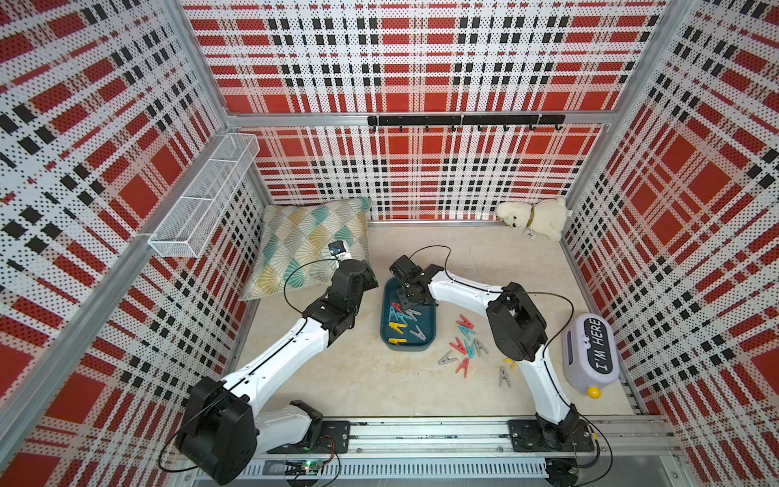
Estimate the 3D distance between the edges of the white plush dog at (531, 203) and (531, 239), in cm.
14.3
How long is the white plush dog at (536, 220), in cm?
22.8
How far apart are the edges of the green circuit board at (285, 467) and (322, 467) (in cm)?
11.0
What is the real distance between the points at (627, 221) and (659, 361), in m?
0.400
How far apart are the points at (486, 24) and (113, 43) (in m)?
0.808
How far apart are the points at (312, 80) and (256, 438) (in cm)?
86.7
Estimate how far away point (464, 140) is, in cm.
101.0
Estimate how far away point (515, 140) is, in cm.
100.8
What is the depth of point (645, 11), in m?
0.735
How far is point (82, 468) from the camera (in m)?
0.517
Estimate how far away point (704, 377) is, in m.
0.672
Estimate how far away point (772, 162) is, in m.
0.545
